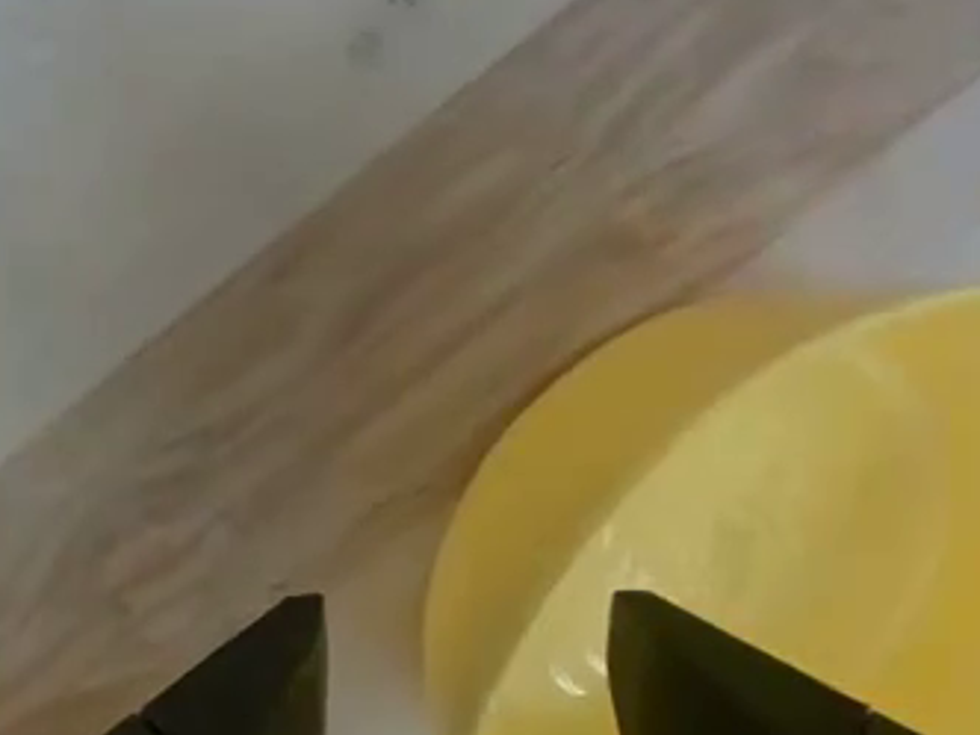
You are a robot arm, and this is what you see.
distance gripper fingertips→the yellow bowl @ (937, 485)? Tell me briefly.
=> My estimate: 9.3 cm.
